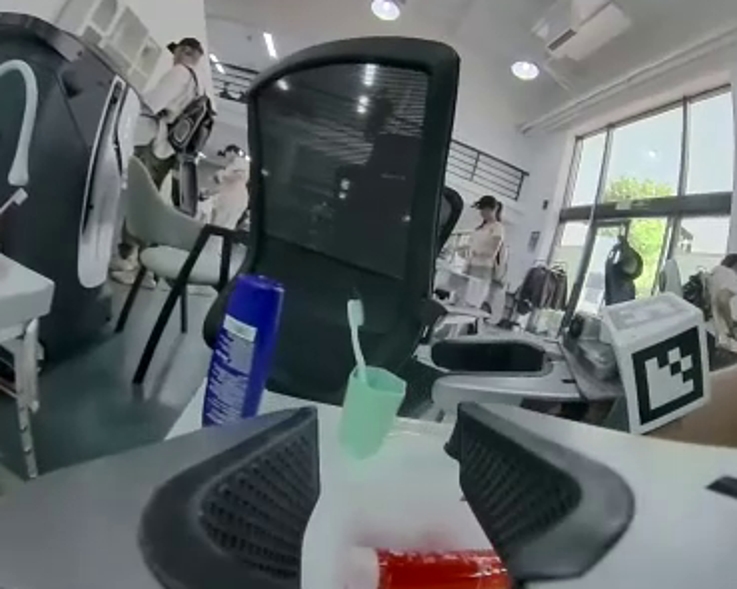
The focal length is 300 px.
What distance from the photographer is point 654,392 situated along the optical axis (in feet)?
0.451

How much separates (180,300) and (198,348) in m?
0.260

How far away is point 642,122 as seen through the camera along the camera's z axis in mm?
3365

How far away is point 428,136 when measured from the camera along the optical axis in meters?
0.339

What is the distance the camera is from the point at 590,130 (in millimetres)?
4622

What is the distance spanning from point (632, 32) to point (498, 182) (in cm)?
383.2

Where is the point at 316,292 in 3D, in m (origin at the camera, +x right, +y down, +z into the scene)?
(-0.094, -0.003, 0.545)

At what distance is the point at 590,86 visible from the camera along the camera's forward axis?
12.850 feet

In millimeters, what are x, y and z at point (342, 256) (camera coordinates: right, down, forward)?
(-44, -63, 498)

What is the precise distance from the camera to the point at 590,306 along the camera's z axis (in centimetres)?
425.8

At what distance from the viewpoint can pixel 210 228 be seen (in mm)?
938

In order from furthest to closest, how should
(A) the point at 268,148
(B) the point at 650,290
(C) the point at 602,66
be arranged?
(C) the point at 602,66 > (B) the point at 650,290 > (A) the point at 268,148

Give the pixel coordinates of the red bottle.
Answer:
[426,574]

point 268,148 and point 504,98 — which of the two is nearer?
point 268,148

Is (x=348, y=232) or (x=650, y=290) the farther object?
(x=650, y=290)

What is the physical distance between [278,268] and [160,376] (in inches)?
33.04

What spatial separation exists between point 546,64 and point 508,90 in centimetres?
103.8

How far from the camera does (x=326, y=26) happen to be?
14.553 ft
